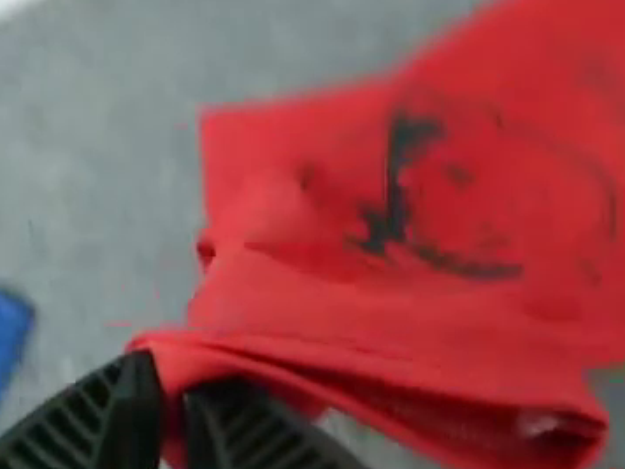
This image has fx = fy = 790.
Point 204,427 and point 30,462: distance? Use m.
Roughly 0.026m.

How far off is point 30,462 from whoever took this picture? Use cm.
Somewhere near 9.9cm.

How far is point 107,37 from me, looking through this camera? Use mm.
Its depth is about 431mm.

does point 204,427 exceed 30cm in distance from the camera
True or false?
false

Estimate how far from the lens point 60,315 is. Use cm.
37.4cm, roughly.

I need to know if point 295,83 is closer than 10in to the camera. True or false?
false

